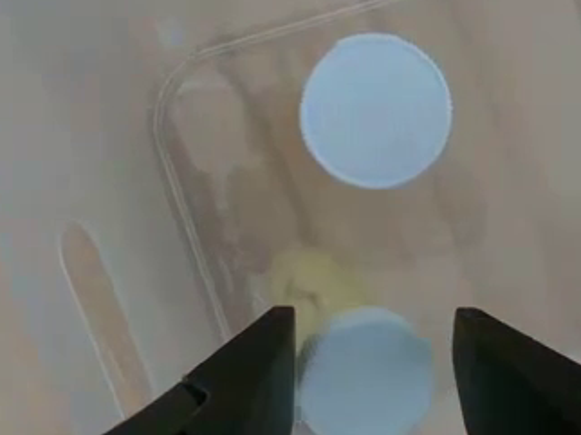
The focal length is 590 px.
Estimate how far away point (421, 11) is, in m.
0.163
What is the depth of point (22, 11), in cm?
15.6
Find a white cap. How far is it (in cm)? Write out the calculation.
Pixel: (376, 92)
Edges: (322, 165), (429, 58)
Span in the image = √((429 - 322)² + (165 - 58)²) = 151 px
Physical span ≈ 2.6 cm
Distance from the camera = focal length × physical span / span in the image = 590 × 2.6 / 151 = 10.2 cm
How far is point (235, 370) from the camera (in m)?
0.077
